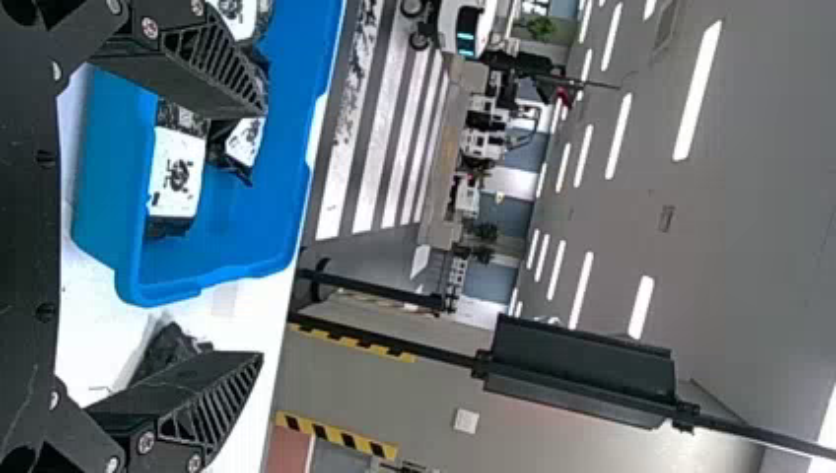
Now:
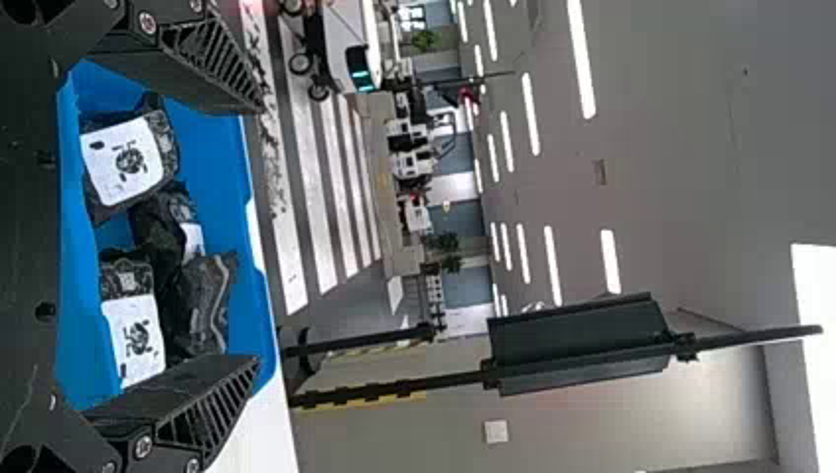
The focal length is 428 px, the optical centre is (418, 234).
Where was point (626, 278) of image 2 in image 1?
[648, 333]
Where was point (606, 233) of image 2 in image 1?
[647, 280]
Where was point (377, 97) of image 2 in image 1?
[473, 67]
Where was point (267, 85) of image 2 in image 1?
[373, 16]
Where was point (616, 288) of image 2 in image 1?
[636, 336]
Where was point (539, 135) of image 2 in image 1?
[618, 160]
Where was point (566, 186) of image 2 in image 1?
[626, 220]
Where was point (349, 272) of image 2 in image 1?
[385, 224]
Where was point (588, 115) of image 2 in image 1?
[677, 157]
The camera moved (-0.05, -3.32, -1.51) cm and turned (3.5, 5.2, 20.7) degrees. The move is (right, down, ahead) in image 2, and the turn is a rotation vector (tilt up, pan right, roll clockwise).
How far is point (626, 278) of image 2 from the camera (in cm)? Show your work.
In image 1: (648, 333)
Lens distortion: small
With the camera's turn undone = (648, 333) rotated by (-3.5, -5.2, -20.7) degrees = (626, 277)
Shift in y = 277 - 278 = -1 px, too small to triangulate
Depth ≈ 410.6 cm
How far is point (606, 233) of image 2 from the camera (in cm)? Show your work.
In image 1: (647, 280)
Lens distortion: small
With the camera's turn undone = (647, 280) rotated by (-3.5, -5.2, -20.7) degrees = (606, 229)
Shift in y = 229 - 233 = -4 px, too small to triangulate
Depth ≈ 439.9 cm
